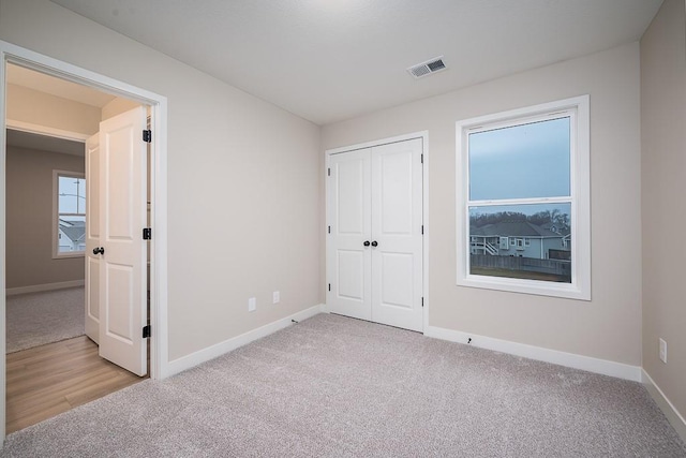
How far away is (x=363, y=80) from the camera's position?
9.21ft

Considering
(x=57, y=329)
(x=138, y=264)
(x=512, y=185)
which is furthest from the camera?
(x=57, y=329)

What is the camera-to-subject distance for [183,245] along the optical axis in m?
2.48

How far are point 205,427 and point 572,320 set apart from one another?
2.87m

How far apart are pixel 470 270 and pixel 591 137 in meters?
1.52

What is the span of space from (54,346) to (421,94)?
455cm

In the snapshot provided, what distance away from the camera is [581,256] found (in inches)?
95.7

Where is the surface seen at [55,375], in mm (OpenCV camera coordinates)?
(-2338, 1193, 2395)

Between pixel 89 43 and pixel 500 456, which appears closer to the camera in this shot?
pixel 500 456

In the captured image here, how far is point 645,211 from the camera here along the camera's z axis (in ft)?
7.00

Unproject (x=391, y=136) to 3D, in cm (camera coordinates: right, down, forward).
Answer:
(57, -108, 346)

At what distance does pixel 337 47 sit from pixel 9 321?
16.7 feet

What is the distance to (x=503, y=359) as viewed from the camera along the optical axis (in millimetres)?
2604

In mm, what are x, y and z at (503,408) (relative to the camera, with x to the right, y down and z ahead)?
(1045, 1167, 1922)

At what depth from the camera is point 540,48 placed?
2.29 m

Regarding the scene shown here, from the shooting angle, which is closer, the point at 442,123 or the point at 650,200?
the point at 650,200

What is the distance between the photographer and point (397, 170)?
3.44 meters

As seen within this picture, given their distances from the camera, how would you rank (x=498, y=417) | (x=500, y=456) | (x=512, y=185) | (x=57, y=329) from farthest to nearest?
(x=57, y=329), (x=512, y=185), (x=498, y=417), (x=500, y=456)

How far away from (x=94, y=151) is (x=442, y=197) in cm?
353

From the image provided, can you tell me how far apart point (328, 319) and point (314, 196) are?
5.32 ft

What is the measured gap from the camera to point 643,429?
5.59 ft

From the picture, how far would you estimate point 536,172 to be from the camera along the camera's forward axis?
2.74 meters
